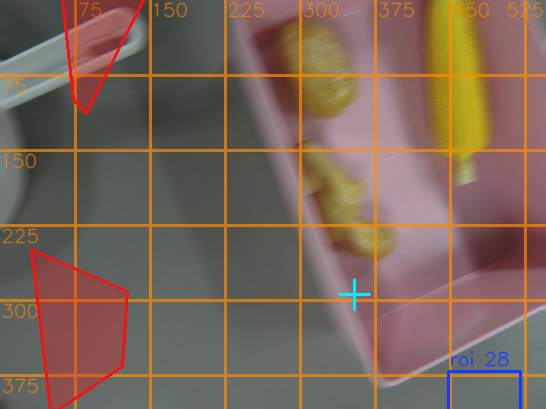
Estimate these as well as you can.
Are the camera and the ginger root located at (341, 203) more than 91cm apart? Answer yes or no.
no
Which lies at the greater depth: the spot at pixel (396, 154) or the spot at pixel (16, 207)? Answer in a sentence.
It would be the spot at pixel (396, 154).
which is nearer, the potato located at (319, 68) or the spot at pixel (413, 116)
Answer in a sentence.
The potato located at (319, 68) is closer.
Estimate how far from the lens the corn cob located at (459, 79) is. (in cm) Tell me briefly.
Estimated at 37.0cm.
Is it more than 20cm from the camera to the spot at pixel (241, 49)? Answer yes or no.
yes
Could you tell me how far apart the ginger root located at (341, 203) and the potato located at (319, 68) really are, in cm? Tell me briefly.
Looks like 12.2cm.
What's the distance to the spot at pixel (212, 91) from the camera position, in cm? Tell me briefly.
Roughly 38.3cm.
